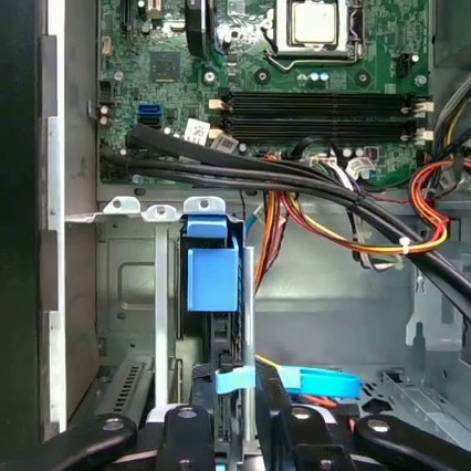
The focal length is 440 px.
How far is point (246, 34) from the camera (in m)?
0.322
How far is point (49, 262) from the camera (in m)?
0.170
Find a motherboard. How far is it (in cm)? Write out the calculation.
Pixel: (248, 48)
Edge pixels: (100, 59), (428, 63)
Size in the image = √((428 − 100)² + (63 − 59)²) = 328 px
Physical size ≈ 24.5 cm
Distance = focal length × physical size / size in the image = 440 × 24.5 / 328 = 32.9 cm
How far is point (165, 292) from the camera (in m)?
0.186
